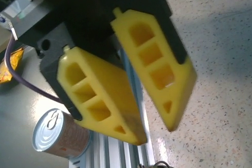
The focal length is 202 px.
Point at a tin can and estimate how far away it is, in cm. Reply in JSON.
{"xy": [59, 135], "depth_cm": 30.6}
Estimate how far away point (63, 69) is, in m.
0.104
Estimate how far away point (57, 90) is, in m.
0.108
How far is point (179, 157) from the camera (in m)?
0.268
